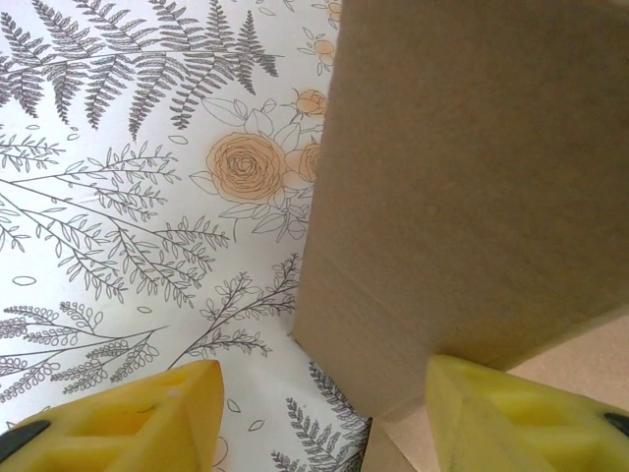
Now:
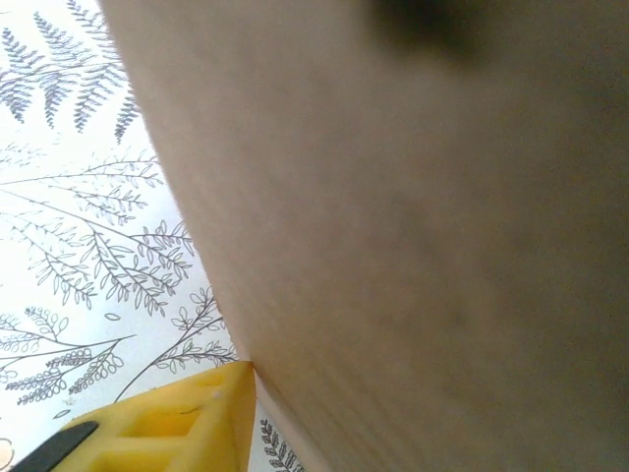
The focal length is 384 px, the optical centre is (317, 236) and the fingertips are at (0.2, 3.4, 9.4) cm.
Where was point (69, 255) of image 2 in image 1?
[96, 251]
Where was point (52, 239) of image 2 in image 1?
[78, 236]
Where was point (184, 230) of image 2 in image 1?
[205, 225]
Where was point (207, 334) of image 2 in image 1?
[234, 323]
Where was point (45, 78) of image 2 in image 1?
[53, 69]
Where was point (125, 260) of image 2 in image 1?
[151, 255]
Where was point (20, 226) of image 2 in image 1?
[45, 224]
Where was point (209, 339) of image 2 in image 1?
[236, 328]
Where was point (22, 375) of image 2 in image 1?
[64, 366]
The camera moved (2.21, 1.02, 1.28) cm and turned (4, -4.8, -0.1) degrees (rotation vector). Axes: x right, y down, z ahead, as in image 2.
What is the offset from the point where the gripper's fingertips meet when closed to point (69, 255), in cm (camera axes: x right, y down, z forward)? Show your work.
In image 1: (96, 251)
Lens distortion: small
Corrected for the turn = (96, 251) rotated by (-4, 4.8, 0.1) degrees = (136, 276)
Disparity in x = 136 - 69 = 67 px
Pixels from centre = 136 - 317 = -181 px
Depth = (focal length * move right - pixels from centre * move ahead) / disparity = (384 * 2.21 - (-181) * 1.28) / 67 = (848.64 - (-231.68)) / 67 = 1080.32 / 67 = 16.1 cm
Right of the camera ~ -10.6 cm
Down from the camera ~ 0.8 cm
From the fingertips = (right, down, depth) - fingertips = (-10.6, 0.8, 16.1) - (0.2, 3.4, 9.4) = (-10.8, -2.6, 6.7) cm
Is that point where the fingertips would close? no
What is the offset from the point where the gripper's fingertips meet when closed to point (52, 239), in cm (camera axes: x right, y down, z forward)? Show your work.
In image 1: (78, 236)
Lens distortion: small
Corrected for the turn = (78, 236) rotated by (-4, 4.8, 0.1) degrees = (120, 262)
Disparity in x = 120 - 52 = 68 px
Pixels from centre = 120 - 317 = -197 px
Depth = (focal length * move right - pixels from centre * move ahead) / disparity = (384 * 2.21 - (-197) * 1.28) / 68 = (848.64 - (-252.16)) / 68 = 1100.8 / 68 = 16.2 cm
Right of the camera = (x - centre x) * depth / focal length = (52 - 317) * 16.2 / 384 = -11.2 cm
Down from the camera = (y - centre y) * depth / focal length = (239 - 236) * 16.2 / 384 = 0.1 cm
From the fingertips = (right, down, depth) - fingertips = (-11.2, 0.1, 16.2) - (0.2, 3.4, 9.4) = (-11.4, -3.3, 6.8) cm
Is that point where the fingertips would close? no
